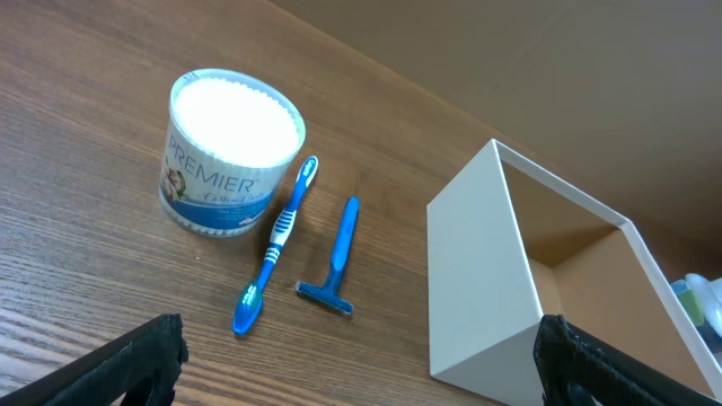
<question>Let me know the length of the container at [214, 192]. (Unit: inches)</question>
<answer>4.3 inches</answer>
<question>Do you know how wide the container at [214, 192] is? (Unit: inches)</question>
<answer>2.8 inches</answer>
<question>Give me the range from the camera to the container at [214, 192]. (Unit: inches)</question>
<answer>8.6 inches</answer>
